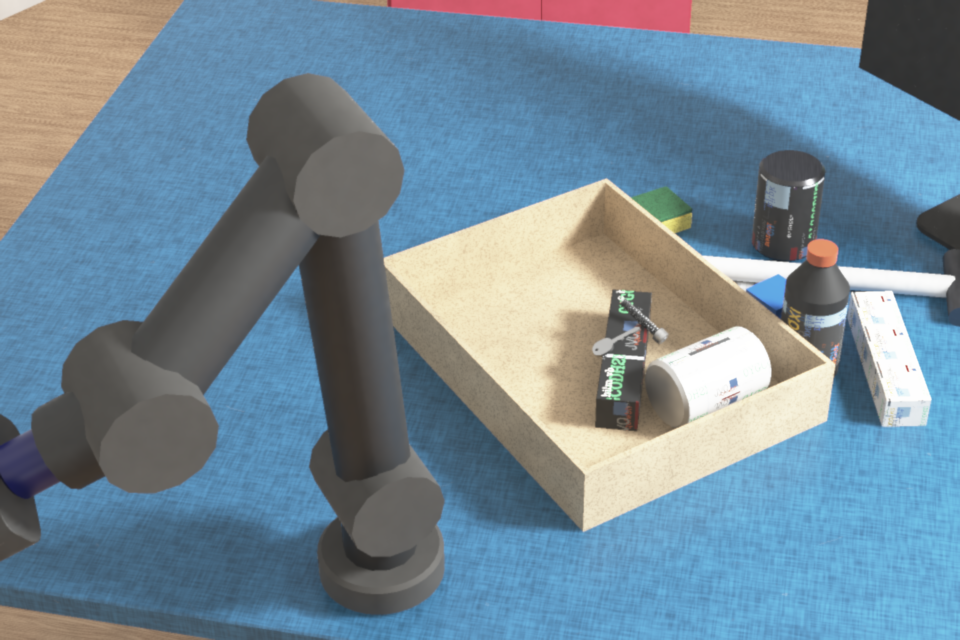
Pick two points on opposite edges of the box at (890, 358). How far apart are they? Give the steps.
True size ≈ 5.4 cm
Edge pixels: (863, 367), (913, 351)
Apparent size = √((913 − 863)² + (367 − 351)²) = 52 px
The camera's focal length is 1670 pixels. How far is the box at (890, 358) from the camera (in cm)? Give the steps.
Distance from the camera = focal length × true size / apparent size = 1670 × 5.4 / 52 = 173.4 cm
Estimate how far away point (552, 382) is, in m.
1.76
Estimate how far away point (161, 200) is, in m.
2.05
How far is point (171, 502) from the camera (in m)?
1.63
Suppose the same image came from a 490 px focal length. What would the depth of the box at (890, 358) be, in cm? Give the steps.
Distance from the camera = focal length × true size / apparent size = 490 × 5.4 / 52 = 50.9 cm
